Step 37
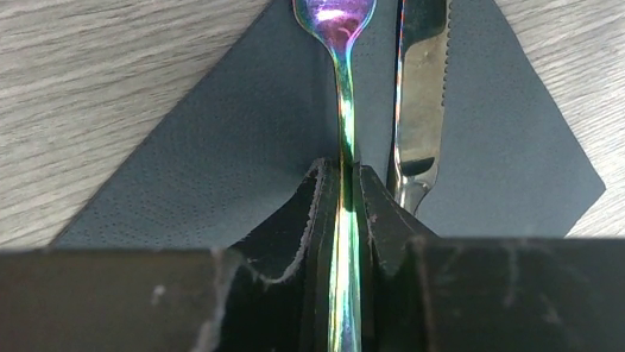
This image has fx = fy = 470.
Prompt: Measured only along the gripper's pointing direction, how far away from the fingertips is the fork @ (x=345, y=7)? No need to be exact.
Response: 19 millimetres

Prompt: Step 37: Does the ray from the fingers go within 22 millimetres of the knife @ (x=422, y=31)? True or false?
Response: False

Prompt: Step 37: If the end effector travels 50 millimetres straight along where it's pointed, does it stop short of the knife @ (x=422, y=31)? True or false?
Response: False

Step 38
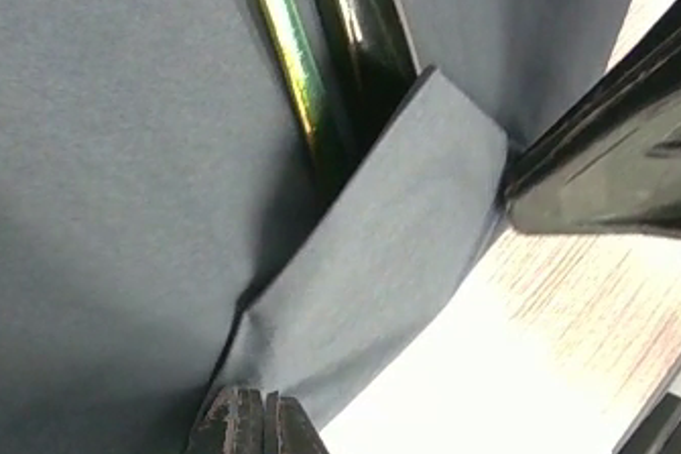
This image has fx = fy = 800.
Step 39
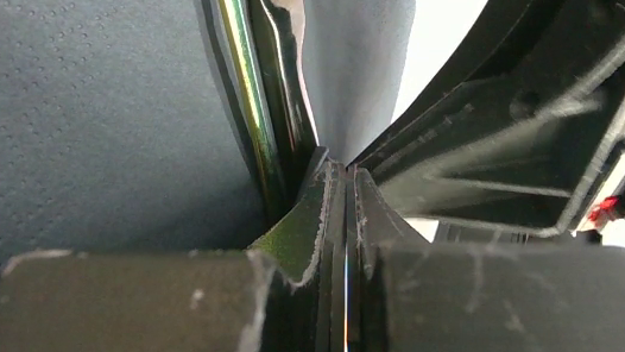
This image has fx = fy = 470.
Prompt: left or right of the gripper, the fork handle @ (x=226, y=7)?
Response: Left

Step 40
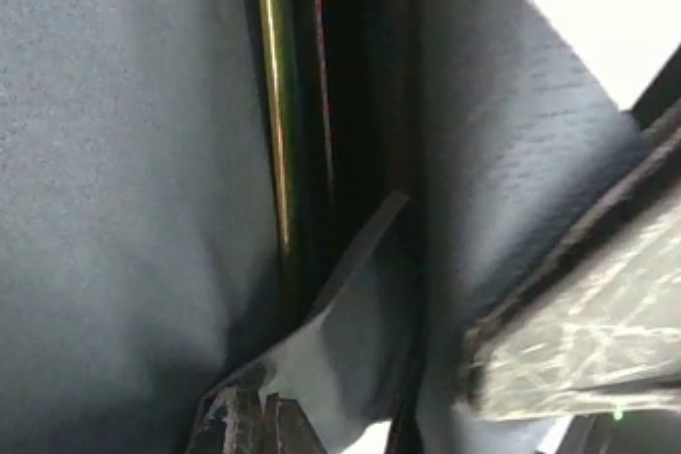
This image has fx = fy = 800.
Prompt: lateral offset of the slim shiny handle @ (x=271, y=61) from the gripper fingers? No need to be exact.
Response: Right by 3 millimetres

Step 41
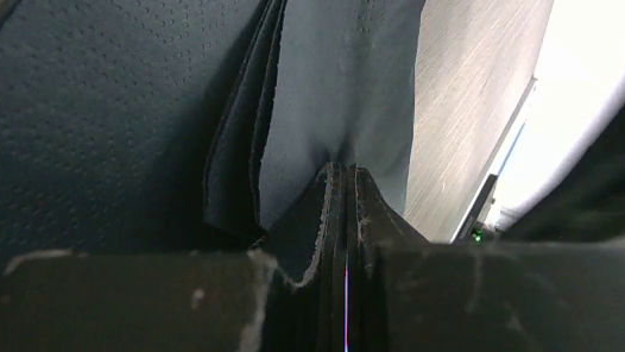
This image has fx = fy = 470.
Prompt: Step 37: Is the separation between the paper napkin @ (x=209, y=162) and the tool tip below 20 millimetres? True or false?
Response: False

